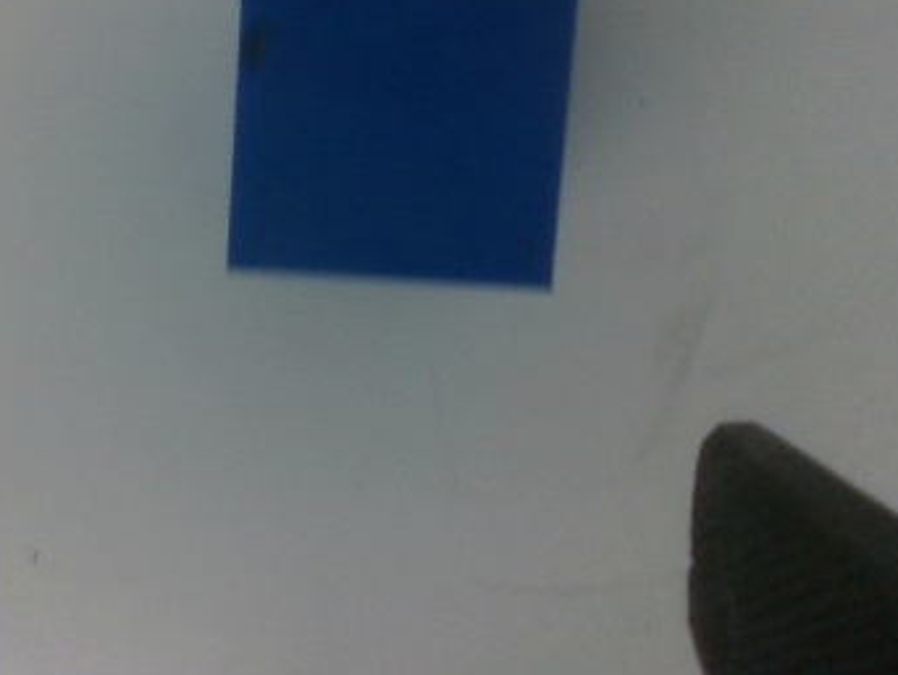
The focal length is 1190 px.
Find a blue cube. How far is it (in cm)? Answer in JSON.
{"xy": [400, 103], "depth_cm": 17.0}
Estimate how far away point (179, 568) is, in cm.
23.3
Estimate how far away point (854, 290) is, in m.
0.229
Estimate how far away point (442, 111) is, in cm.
17.0
